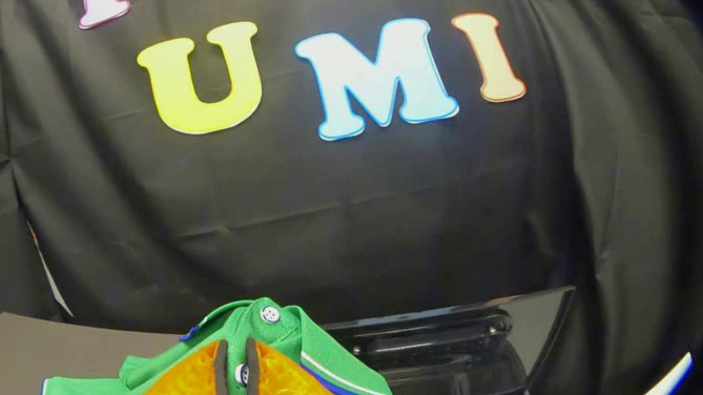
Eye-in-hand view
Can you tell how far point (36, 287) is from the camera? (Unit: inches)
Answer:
24.9 in.
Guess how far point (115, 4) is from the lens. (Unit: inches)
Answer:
26.5 in.
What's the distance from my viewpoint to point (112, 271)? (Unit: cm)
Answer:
79.2 cm.
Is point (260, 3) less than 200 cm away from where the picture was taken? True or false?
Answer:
True.
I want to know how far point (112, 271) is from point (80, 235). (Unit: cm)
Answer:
15.7 cm.
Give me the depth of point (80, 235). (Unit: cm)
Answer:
73.6 cm.
